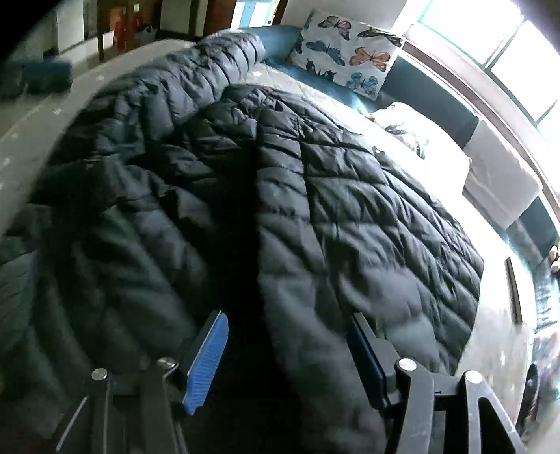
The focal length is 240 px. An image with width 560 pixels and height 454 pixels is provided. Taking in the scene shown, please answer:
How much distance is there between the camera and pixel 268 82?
1.360ft

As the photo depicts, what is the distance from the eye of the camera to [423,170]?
396 millimetres

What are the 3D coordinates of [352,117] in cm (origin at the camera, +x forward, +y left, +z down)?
(42.1, -13.7, -21.4)

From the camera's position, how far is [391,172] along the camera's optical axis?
11.56 inches

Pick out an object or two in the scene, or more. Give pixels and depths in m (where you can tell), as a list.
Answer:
- white butterfly-print cushion (347,54): 1.239 m
- window (521,65)
- large black quilted puffer jacket (324,216)

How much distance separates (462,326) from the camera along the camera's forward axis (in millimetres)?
200

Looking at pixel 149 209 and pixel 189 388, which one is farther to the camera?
pixel 149 209

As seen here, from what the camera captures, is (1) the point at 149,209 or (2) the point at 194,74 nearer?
(1) the point at 149,209

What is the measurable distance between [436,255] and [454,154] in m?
1.160

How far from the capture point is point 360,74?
127.8 cm

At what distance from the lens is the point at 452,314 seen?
0.205 meters

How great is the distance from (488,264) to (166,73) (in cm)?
59.2

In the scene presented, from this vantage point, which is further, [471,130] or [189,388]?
[471,130]

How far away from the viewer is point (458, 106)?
110.4 centimetres

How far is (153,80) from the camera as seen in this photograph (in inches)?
8.36

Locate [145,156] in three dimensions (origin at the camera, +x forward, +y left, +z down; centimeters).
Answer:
(19.2, 12.2, -6.7)

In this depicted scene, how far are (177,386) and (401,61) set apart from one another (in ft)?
5.862

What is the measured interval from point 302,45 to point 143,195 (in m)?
1.694
